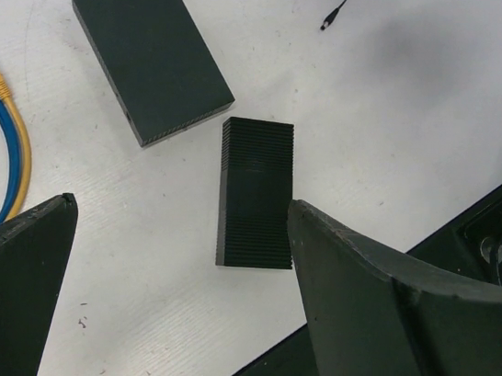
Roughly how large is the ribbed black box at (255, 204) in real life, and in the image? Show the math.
Real size ~ 13.7 cm
Opposite edges: (253, 266), (260, 120)
Apparent size = sqrt((260 - 253)**2 + (266 - 120)**2) = 146 px
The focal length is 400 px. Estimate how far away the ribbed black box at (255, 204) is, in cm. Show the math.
Depth = focal length * real size / apparent size = 400 * 13.7 / 146 = 37.5 cm
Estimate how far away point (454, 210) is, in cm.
44.1
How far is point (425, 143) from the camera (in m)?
0.45
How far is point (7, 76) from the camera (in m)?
0.37
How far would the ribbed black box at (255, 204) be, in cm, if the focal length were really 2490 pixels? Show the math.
Depth = focal length * real size / apparent size = 2490 * 13.7 / 146 = 233.7 cm
